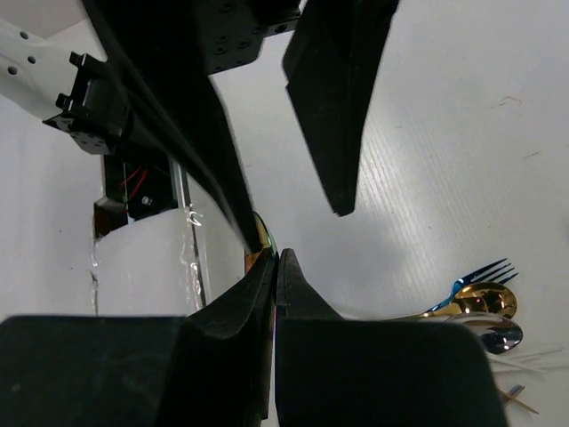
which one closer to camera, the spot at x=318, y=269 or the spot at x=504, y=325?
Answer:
the spot at x=504, y=325
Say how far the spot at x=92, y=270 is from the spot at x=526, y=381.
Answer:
19.9 inches
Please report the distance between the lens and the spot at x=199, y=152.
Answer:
4.1 inches
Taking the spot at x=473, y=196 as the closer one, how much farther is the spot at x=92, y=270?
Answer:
4.3 inches
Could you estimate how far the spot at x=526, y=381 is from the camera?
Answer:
11.9 inches
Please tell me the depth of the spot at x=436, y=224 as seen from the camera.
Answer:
14.1 inches
